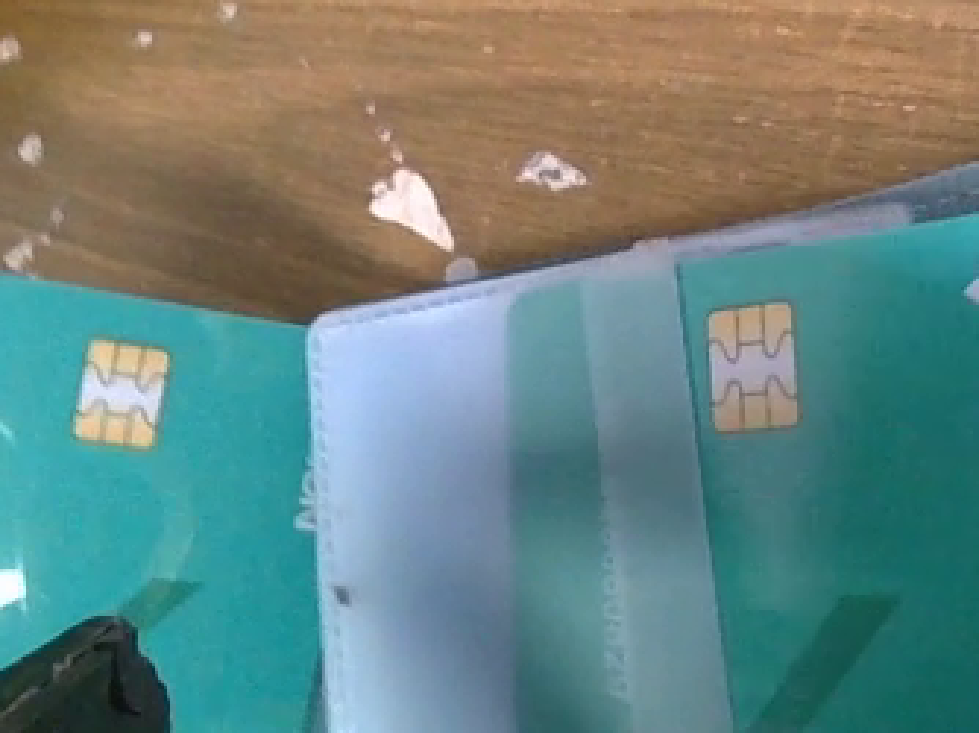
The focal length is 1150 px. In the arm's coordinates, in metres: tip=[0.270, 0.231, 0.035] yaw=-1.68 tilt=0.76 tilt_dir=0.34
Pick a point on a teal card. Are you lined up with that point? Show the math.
Teal card: at (48, 455)
Spot straight below the gripper: (637, 671)
Error right in the picture ≈ -0.061 m
Error up in the picture ≈ 0.021 m
Picture right, in the arm's axes = (cos(yaw), sin(yaw)) = (cos(-1.68), sin(-1.68)) = (-0.109, -0.994)
Picture up, in the arm's axes = (-sin(yaw), cos(yaw)) = (0.994, -0.109)
Move = error right × picture right + error up × picture up = -0.061 × (-0.109, -0.994) + 0.021 × (0.994, -0.109) = (0.028, 0.058) m
Target = tip + move = (0.270, 0.231) + (0.028, 0.058) = (0.298, 0.289) m
Distance to move = √(0.028² + 0.058²) = 0.064 m
Lined up (within 0.02 m)? 0.064 ≥ 0.02, so no
